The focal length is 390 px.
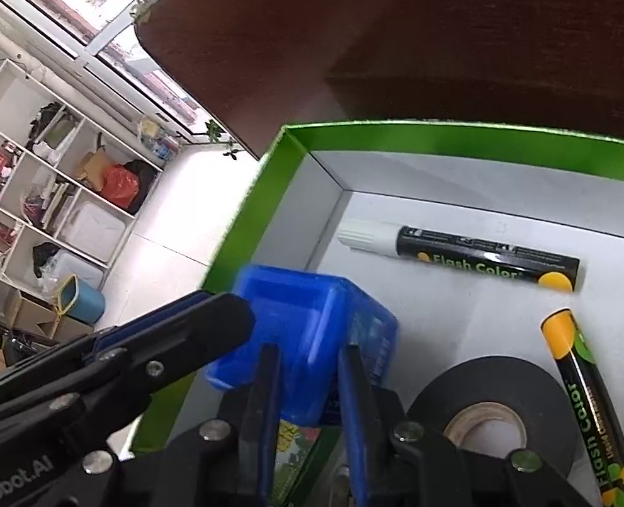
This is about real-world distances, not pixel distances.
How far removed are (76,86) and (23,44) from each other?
0.411 m

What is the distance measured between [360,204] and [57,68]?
81.89 inches

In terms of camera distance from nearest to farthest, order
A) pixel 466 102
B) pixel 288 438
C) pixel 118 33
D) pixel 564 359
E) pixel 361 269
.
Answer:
pixel 564 359, pixel 466 102, pixel 288 438, pixel 361 269, pixel 118 33

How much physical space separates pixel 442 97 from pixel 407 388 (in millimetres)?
139

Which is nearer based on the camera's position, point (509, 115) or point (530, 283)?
point (509, 115)

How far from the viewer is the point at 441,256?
0.605 ft

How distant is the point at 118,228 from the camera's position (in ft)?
6.580

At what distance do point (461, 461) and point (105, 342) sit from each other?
122mm

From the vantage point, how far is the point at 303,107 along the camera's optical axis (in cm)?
22.5

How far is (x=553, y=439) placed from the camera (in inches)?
4.37

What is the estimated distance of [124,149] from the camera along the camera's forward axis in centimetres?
195.8

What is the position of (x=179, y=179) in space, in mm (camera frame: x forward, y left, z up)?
(1935, 697, 390)

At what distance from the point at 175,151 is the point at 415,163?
7.138 ft

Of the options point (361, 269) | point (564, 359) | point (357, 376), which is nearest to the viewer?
point (357, 376)

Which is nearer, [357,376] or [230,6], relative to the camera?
[357,376]

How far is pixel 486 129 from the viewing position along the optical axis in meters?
0.138

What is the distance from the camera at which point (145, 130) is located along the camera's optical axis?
77.06 inches

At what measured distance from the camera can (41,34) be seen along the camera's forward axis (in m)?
1.346

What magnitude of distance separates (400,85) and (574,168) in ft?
0.283

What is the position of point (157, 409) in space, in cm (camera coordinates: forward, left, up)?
(18.8, 8.5, -8.5)

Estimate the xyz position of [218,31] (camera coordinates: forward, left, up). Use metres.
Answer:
(0.186, 0.052, 0.124)

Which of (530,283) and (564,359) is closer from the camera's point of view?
(564,359)

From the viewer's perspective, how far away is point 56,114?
1.605 m
